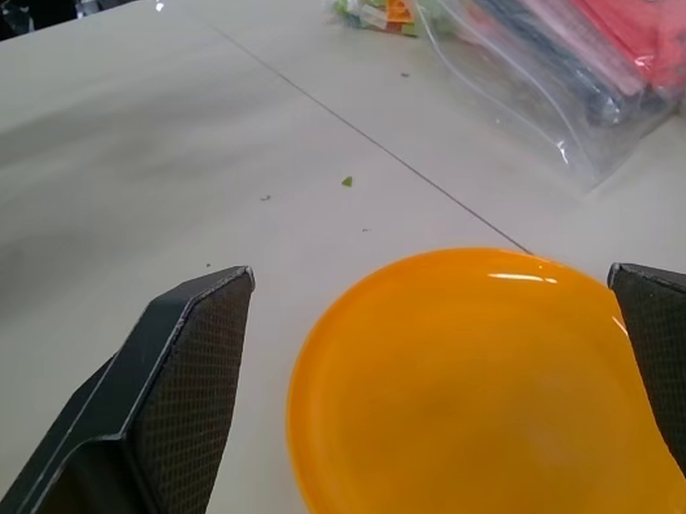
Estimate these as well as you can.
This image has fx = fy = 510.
Give me the range from the camera to pixel (580, 203). Report lengths in inches.
14.4 inches
farther from camera: pixel (552, 153) than pixel (289, 88)? (yes/no)
no
Distance between pixel (552, 153) and pixel (289, 88) please
Report lengths in inches.
9.8 inches
